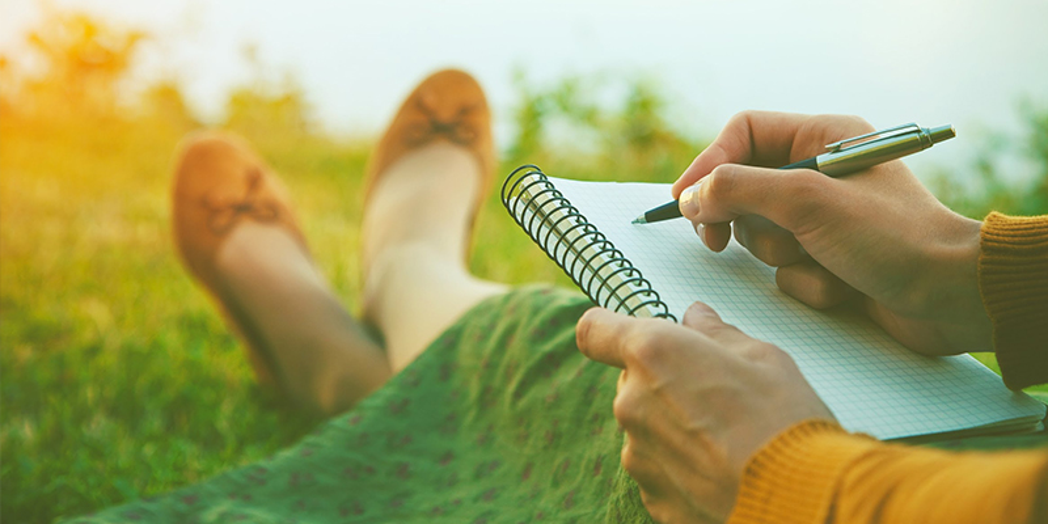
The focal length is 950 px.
### Who is nearer to the camera, the bow on shoe at (241, 206) or the pen at (845, 157)?
the pen

### How far does the pen clip extend at its longest?
about 0.038 m

### What would you say the width of the pen clip is?
about 0.003 m

### From end to end, how long is the pen at (845, 157)?
about 0.129 m

### Please work out how wide the bow on shoe at (241, 206) is.
about 0.055 m

### Measured side to side, is the tan flat shoe at (216, 214) larger than 0.057 m? Reply YES or NO.
YES

